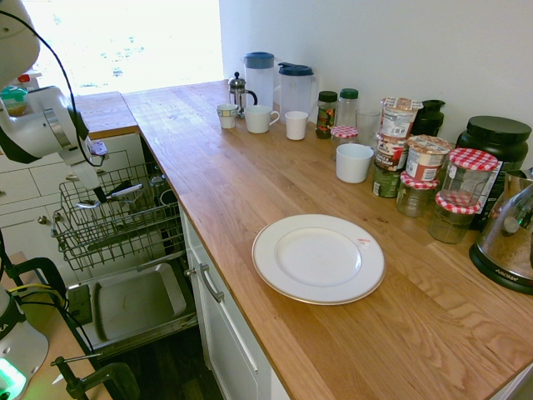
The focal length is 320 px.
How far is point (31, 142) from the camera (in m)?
0.705
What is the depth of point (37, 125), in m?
0.707
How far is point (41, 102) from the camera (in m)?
0.741
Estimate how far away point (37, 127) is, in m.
0.706
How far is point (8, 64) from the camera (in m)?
0.561
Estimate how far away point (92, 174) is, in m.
0.842
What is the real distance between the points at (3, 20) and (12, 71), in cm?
8.8
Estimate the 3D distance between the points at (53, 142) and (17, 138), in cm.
6.6
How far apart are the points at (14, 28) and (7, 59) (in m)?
0.054
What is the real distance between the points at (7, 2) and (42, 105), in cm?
26.3
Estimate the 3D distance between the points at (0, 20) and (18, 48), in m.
0.047
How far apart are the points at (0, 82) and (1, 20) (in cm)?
11.9
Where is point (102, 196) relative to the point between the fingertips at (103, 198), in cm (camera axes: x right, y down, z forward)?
0.5, -0.8, -1.6
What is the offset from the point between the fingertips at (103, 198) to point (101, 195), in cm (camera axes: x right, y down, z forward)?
0.3, -1.0, -2.1
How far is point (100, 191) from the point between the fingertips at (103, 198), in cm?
3.9
